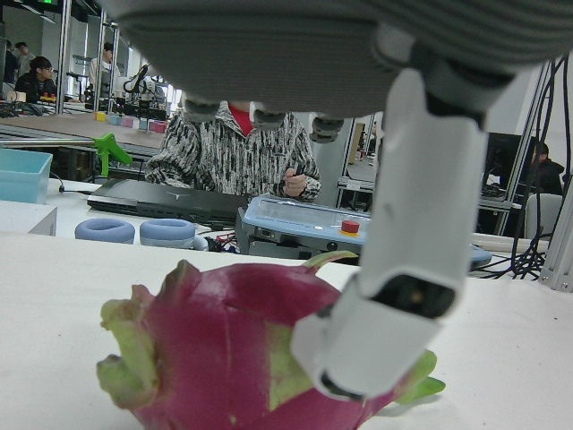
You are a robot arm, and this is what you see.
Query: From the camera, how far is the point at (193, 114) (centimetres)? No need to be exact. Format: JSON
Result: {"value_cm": 16}
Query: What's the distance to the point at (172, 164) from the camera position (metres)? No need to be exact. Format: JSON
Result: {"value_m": 1.12}
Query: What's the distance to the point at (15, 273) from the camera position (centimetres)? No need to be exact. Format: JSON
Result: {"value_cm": 37}
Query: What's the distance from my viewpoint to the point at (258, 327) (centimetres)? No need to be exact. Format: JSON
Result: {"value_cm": 16}
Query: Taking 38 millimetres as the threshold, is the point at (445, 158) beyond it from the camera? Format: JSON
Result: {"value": true}
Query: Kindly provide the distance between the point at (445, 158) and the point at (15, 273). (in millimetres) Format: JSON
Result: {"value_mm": 413}
